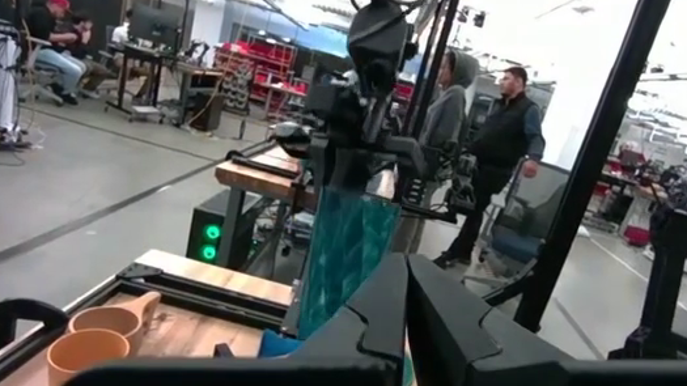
Can you tell me whether the surface at [18, 267] or the surface at [60, 367] is closer to the camera? -> The surface at [60, 367]
How far are the surface at [145, 335] and the surface at [60, 367] from each other? -> Roughly 0.20 meters
how far away is the surface at [139, 270] from the camera in this shot -> Roughly 0.84 meters
Please tell me the depth of the surface at [145, 335] as seen from the camera. -> Roughly 0.70 meters
I want to know how far the surface at [615, 312] is from the camera. -> Roughly 3.28 meters
Looking at this photo, would you say the surface at [206, 0] is nearer to the camera than the surface at [170, 207]? (yes/no) -> No
